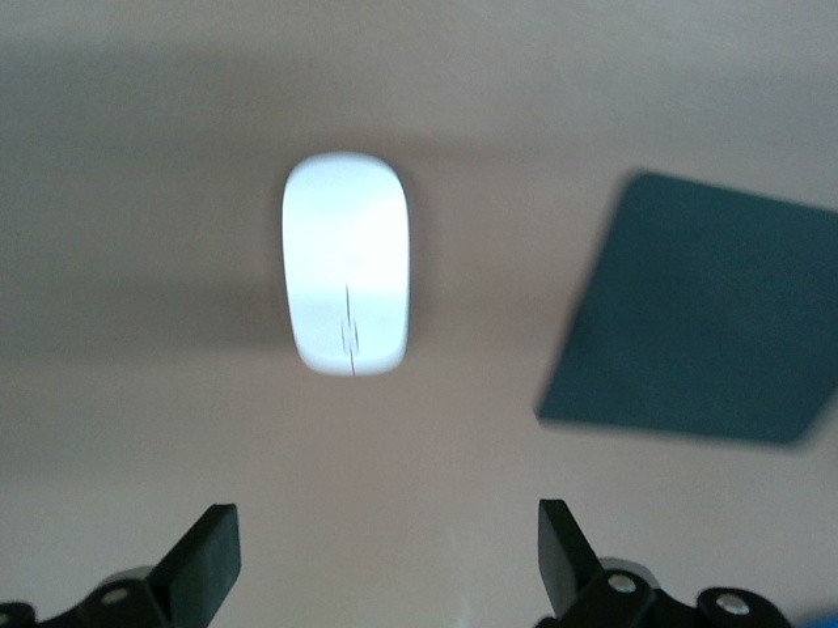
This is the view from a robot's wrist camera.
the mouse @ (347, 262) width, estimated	6.1 centimetres
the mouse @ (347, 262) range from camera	24.9 centimetres
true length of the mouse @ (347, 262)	11.8 centimetres
